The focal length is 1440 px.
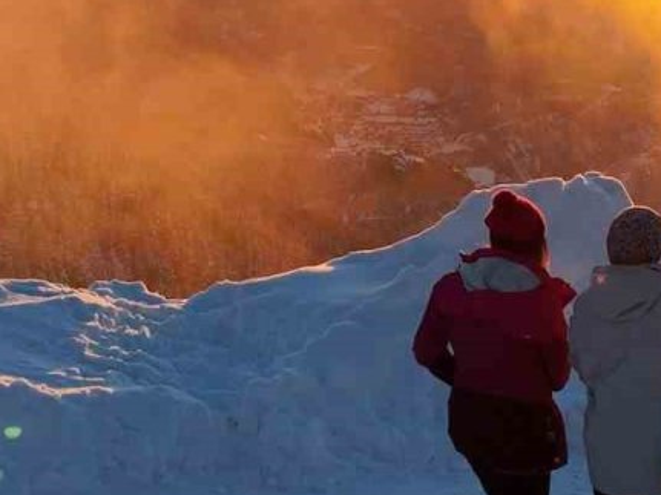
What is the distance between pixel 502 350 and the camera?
16.9ft

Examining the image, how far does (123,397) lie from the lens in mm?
7685

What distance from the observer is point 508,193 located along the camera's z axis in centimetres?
563

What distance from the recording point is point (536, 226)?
5.16 meters

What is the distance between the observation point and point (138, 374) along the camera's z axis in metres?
8.37

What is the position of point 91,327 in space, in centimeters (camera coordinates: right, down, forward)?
(-149, 49, 905)

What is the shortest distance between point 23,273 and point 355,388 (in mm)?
68058

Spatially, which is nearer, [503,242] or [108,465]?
[503,242]

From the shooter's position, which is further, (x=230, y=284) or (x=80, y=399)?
(x=230, y=284)

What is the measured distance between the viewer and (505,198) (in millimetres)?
5257

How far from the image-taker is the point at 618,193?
10264mm

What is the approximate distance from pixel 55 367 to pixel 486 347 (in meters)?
3.80

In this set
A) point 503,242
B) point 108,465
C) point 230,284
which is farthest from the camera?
point 230,284

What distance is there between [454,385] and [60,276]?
73.6 m

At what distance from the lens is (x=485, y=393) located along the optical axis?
5.21m

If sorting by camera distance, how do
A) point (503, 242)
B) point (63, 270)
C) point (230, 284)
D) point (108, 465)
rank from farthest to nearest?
point (63, 270) > point (230, 284) > point (108, 465) > point (503, 242)

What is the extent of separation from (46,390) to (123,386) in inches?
18.9

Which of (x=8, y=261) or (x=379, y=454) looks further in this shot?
(x=8, y=261)

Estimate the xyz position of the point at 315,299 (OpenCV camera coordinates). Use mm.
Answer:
(-98, 333, 9293)

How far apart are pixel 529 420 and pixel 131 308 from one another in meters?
4.78

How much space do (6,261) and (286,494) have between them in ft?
243

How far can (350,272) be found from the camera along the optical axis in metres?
9.90

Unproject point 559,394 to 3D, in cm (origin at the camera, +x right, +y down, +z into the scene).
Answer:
(135, 87, 857)
